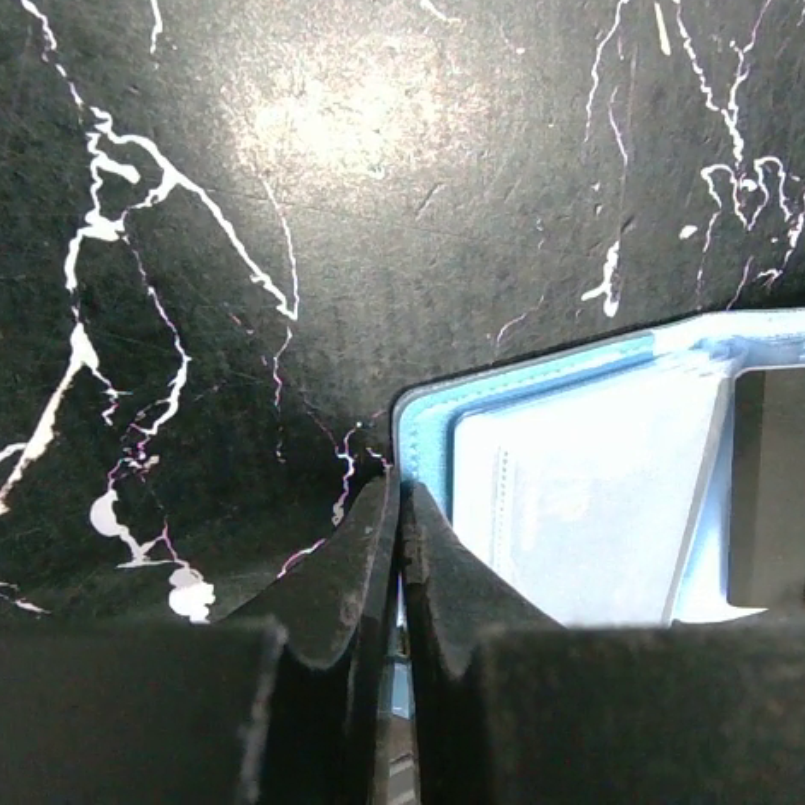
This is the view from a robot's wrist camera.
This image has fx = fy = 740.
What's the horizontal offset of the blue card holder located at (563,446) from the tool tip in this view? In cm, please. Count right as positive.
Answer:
3.5
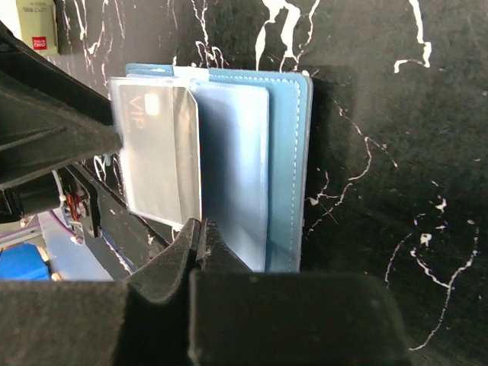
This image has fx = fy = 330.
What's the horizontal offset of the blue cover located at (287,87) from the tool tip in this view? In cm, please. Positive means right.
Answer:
3.6
